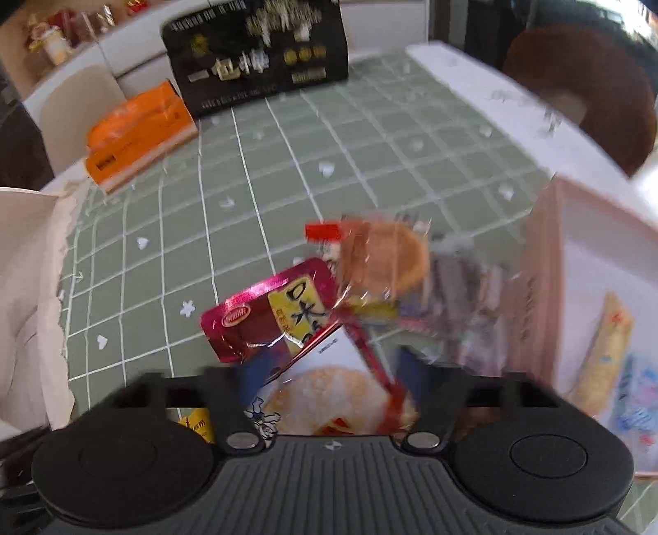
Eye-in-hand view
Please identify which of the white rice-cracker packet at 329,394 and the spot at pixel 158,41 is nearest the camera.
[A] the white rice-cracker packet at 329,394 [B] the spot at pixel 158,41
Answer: A
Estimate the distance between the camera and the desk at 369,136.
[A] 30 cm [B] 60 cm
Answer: A
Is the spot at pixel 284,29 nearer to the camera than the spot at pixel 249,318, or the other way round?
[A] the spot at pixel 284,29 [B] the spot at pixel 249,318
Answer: B
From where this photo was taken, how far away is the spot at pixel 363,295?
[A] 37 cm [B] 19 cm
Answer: B
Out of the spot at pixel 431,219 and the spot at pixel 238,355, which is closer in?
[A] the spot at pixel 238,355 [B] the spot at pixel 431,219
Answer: A
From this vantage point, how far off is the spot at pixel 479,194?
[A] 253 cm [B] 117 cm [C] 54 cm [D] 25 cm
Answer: D
